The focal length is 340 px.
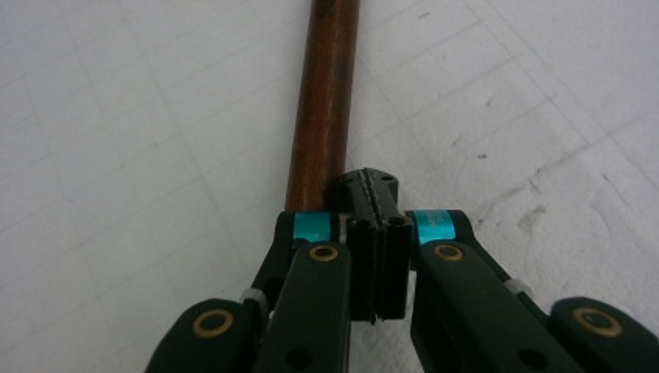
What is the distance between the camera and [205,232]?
0.115 metres

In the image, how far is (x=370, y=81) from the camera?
125 mm

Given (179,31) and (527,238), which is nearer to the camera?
(527,238)

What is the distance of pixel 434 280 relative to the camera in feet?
0.206

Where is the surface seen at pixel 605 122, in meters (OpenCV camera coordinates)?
(0.094, -0.022, 0.114)

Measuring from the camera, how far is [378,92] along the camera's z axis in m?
0.123

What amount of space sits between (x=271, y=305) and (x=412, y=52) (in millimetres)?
103

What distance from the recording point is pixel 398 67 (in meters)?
0.125

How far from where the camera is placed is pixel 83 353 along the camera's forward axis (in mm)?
108

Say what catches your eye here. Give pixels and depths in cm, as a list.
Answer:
- handle (322,101): 9.6 cm

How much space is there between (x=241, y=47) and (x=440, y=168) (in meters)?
0.089

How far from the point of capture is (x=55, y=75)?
13.8 cm

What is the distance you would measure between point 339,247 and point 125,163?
0.096 m

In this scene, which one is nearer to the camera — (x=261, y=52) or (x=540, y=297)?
(x=540, y=297)

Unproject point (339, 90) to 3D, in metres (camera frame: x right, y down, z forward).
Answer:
(0.003, -0.027, 0.098)

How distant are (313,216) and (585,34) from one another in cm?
12.1

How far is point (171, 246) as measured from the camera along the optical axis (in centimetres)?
11.5
